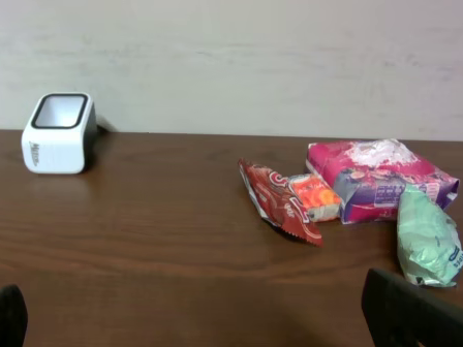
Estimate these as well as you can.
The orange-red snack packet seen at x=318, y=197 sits 329 millimeters from the gripper's fingertips.
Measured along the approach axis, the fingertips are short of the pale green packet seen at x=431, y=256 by 165 millimeters.
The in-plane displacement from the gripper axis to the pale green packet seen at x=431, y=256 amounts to 213 millimeters right and 105 millimeters down.
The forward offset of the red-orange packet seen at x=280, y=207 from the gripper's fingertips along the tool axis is 254 millimeters.
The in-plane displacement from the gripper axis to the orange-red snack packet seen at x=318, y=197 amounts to 153 millimeters right and 102 millimeters down.
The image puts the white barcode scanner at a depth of 454 millimeters.
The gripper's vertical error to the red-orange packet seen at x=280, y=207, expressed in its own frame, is 104 millimeters down.
